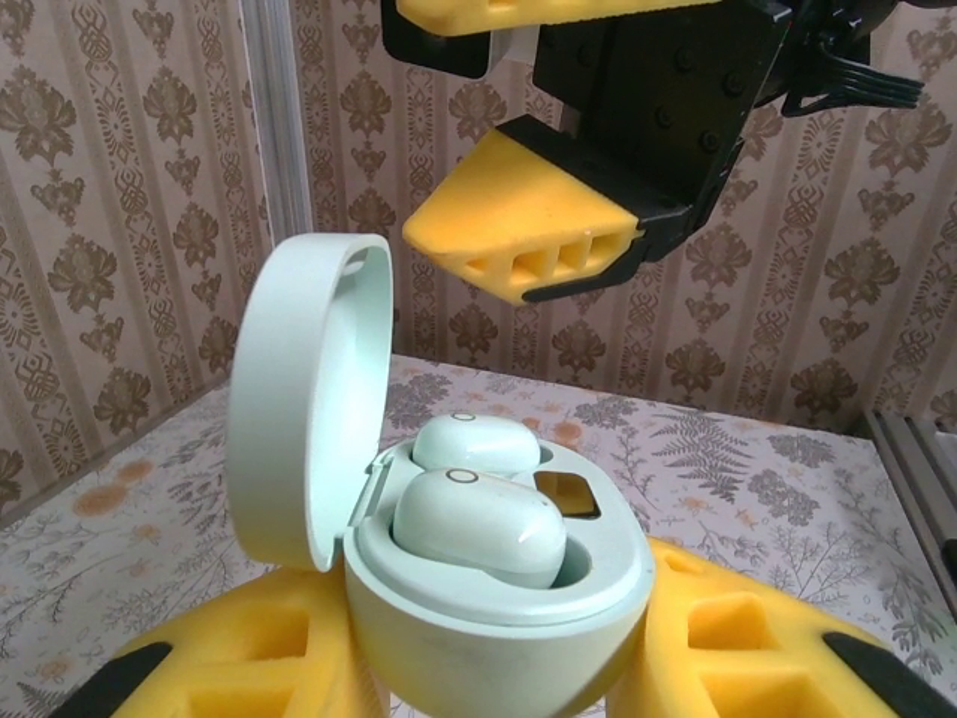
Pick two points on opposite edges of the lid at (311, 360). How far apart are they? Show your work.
True size ≈ 3.6 cm
Edges: (286, 565), (327, 234)
Size in pixels = √((327 - 286)² + (565 - 234)²) = 334 px
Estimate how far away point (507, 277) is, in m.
0.156
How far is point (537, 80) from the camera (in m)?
0.186
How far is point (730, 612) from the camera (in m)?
0.068
